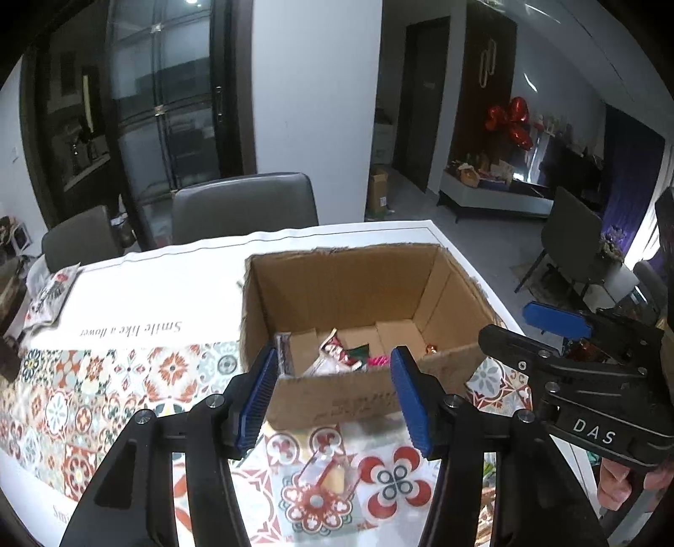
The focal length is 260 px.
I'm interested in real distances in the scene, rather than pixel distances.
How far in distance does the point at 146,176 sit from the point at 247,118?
67.9 cm

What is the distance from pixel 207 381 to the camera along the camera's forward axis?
0.31m

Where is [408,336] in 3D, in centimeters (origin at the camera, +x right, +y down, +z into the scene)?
(11.1, 7.4, 36.9)

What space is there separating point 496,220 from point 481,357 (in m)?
2.74

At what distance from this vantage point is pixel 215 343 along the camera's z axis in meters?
0.36

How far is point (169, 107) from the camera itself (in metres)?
0.87

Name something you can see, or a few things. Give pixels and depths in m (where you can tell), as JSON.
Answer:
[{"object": "patterned tablecloth", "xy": [84, 400]}, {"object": "clear wrapper", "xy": [324, 467]}, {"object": "open box", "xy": [350, 295], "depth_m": 0.326}]

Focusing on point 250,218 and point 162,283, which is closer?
point 162,283

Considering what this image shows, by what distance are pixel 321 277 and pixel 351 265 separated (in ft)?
0.12

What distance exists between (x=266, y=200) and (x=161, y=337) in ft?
1.28

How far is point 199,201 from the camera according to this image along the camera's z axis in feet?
1.79

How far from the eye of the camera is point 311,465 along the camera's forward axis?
0.784 feet

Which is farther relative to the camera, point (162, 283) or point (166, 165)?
point (166, 165)

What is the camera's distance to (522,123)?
5.528ft

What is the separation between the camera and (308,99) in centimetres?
96.2

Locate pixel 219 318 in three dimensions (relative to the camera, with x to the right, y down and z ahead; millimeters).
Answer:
(-186, 53, 391)

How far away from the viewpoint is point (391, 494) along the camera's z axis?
21.5 cm

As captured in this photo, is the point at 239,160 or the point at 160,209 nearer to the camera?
the point at 239,160
